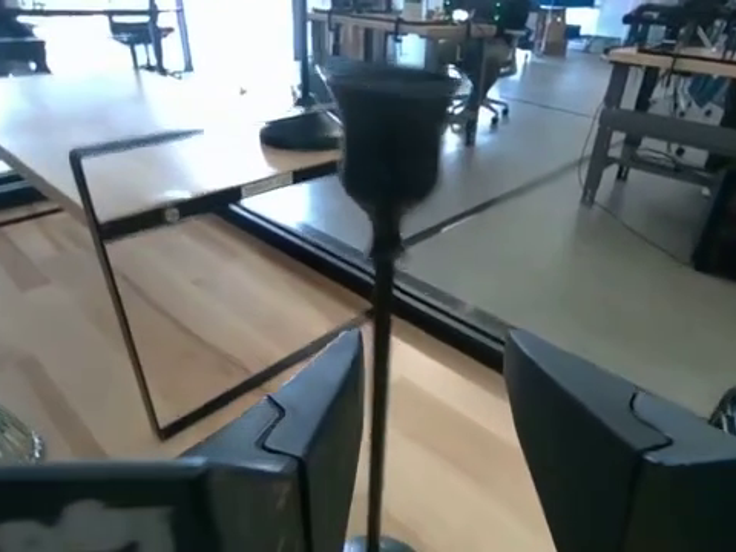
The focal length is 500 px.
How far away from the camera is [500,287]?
6.770 ft

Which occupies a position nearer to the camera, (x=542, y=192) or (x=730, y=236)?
(x=730, y=236)

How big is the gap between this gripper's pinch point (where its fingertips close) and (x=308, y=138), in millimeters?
259

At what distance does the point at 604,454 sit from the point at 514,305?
6.454 ft

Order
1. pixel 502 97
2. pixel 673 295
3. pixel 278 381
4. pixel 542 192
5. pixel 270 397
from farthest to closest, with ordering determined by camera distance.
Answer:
1. pixel 502 97
2. pixel 542 192
3. pixel 673 295
4. pixel 278 381
5. pixel 270 397

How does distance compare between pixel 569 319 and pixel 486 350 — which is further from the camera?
pixel 569 319

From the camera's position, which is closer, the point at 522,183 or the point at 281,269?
the point at 281,269

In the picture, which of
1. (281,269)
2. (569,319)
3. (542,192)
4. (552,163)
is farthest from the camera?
(552,163)

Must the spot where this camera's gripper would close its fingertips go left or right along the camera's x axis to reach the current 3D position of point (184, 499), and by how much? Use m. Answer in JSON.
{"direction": "left", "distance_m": 0.030}

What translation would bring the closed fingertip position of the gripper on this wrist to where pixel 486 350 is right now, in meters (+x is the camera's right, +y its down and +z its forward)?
(0.072, 0.038, 0.262)

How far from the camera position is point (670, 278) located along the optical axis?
2136mm

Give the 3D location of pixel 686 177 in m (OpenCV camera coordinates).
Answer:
(1.645, -0.511, 2.464)

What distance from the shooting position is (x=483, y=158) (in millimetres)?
3490

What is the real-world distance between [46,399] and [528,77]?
569.8 cm

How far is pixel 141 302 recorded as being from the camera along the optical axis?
439mm

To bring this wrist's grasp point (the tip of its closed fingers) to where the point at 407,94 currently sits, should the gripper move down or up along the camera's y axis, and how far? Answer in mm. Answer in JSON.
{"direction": "up", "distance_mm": 56}

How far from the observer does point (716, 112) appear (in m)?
2.552

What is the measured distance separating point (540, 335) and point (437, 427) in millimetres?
1582

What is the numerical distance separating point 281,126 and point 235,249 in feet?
0.681

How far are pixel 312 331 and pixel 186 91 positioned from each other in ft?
0.896

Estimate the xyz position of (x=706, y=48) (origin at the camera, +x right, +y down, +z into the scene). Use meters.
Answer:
(1.687, -1.136, 2.358)

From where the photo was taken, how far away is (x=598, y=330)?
1.818 metres

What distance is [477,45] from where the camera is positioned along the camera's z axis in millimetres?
3431

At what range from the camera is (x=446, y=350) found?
1.280ft

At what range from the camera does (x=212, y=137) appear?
1.196 ft

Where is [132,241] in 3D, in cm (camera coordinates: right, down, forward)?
(-24.5, -3.6, 53.6)

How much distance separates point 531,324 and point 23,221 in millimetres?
1634
